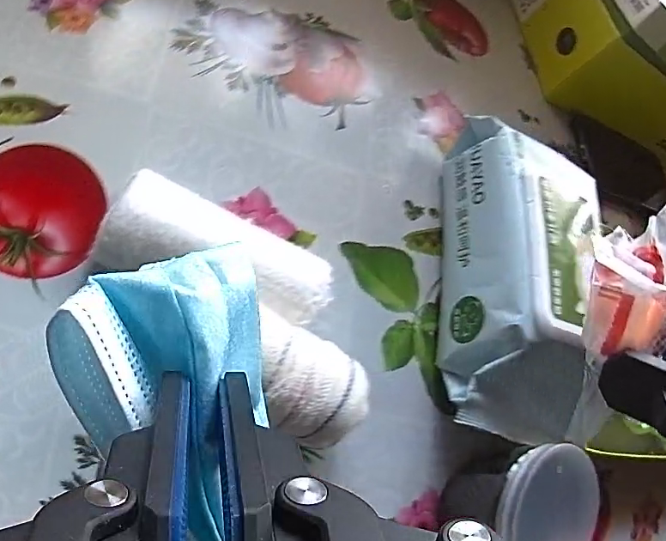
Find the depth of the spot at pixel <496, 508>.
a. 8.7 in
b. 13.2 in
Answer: a.
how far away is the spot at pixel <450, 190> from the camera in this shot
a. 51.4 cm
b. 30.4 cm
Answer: b.
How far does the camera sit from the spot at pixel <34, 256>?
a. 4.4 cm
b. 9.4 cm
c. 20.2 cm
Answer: c.
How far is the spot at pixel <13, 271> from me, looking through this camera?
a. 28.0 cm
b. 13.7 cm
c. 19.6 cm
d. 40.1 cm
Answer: c.
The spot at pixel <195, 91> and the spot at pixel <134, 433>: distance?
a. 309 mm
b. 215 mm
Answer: b.
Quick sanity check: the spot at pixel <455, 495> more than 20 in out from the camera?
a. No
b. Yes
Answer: a.
